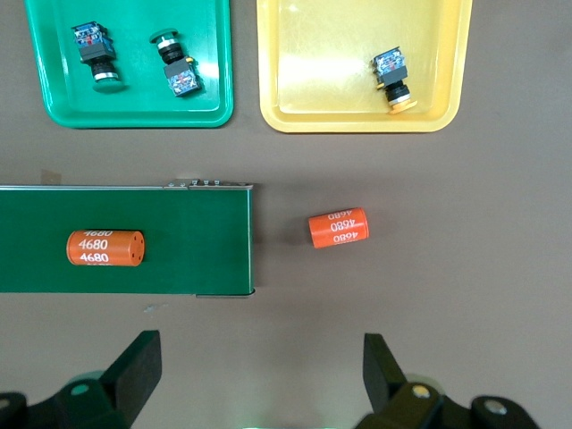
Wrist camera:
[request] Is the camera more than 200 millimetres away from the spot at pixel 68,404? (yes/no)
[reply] no
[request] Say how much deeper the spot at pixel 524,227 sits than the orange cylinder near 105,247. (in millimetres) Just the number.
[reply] 94
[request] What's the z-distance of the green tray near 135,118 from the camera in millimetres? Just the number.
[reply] 470
